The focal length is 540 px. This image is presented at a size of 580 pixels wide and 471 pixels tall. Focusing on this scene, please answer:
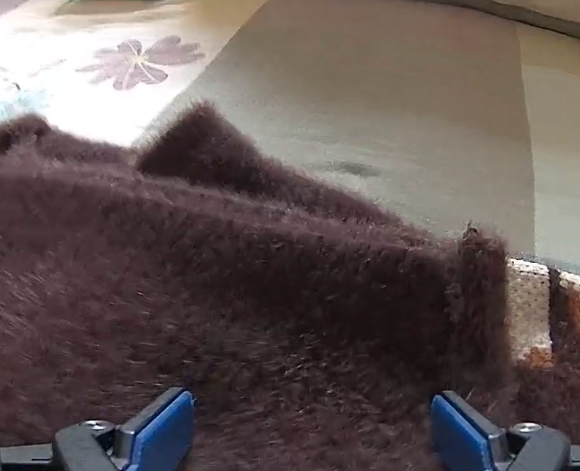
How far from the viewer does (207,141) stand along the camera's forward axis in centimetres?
26.2

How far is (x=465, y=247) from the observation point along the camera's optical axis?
6.93 inches

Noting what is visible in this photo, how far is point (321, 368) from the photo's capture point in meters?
0.16

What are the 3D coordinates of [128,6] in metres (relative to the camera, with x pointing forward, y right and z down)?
(0.532, -0.171, -0.242)

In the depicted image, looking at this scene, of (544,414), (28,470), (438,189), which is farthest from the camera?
(438,189)

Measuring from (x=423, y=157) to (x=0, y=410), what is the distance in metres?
0.25

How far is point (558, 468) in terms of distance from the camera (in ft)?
0.25

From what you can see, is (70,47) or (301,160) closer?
(301,160)

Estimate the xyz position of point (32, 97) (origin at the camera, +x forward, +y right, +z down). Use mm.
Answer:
(391, -201, -110)

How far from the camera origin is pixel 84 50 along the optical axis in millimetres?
454

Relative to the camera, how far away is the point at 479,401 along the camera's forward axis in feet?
0.48

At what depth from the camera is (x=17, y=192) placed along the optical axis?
8.60 inches

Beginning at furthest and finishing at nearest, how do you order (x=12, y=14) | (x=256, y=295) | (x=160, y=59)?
(x=12, y=14)
(x=160, y=59)
(x=256, y=295)

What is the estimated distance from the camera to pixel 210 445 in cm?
14.5

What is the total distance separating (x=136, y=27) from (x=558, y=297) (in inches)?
17.47

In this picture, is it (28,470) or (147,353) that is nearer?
(28,470)

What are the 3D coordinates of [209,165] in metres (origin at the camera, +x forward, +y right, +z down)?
(0.250, -0.037, -0.032)

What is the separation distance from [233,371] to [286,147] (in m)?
0.18

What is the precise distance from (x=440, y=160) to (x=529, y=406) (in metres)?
0.18

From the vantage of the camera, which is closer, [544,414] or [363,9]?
[544,414]

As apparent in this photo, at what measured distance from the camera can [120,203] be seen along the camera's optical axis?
8.25 inches

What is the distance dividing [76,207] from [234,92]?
186 millimetres

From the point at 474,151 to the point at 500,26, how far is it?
8.98 inches
